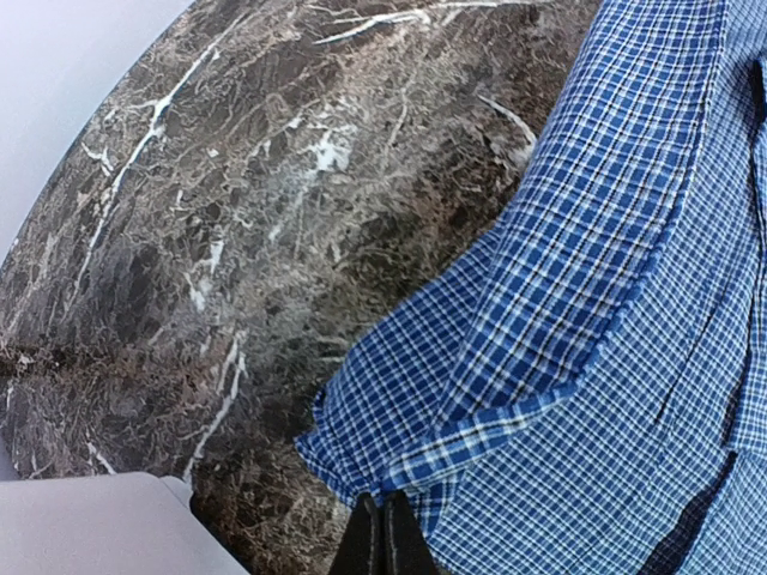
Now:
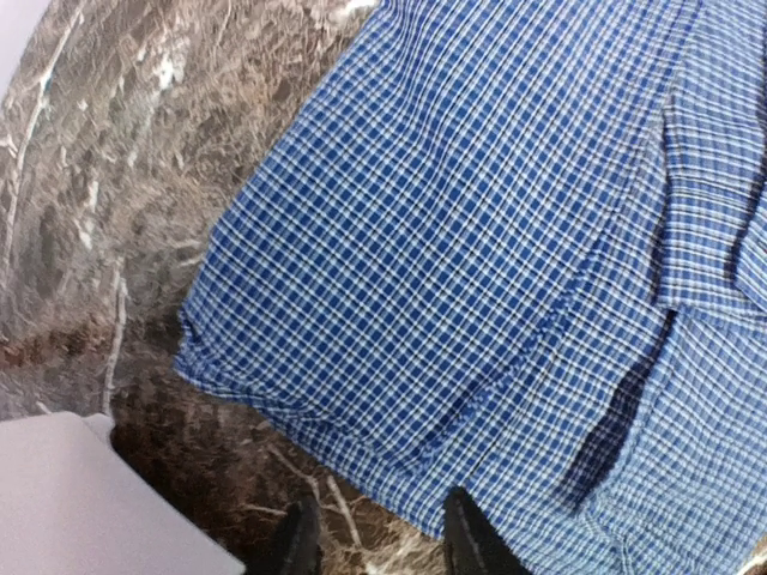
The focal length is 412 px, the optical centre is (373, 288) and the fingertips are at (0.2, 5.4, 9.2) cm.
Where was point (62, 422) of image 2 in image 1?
[147, 485]
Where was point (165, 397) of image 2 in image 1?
[271, 480]
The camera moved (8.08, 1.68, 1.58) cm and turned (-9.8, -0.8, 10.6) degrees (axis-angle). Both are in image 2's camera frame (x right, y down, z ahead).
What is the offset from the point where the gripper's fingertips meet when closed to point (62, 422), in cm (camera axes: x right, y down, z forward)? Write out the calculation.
Same point in image 1: (147, 485)
Lens distortion: too large to triangulate
Estimated depth ≈ 18.5 cm
Right of the camera ≈ -18.2 cm
Down from the camera ≈ 7.8 cm
From the fingertips = (right, down, depth) − fingertips = (-18.2, 7.8, 18.5) − (0.2, 5.4, 9.2) = (-18.4, 2.4, 9.3) cm
Between the fingers? no
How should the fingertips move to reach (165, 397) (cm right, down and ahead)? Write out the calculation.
Same point in image 1: (271, 480)
Lens distortion: too large to triangulate
Estimated depth ≈ 20.7 cm
Right of the camera ≈ -11.7 cm
Down from the camera ≈ 6.1 cm
From the fingertips = (right, down, depth) − fingertips = (-11.7, 6.1, 20.7) − (0.2, 5.4, 9.2) = (-11.9, 0.7, 11.5) cm
Between the fingers? no
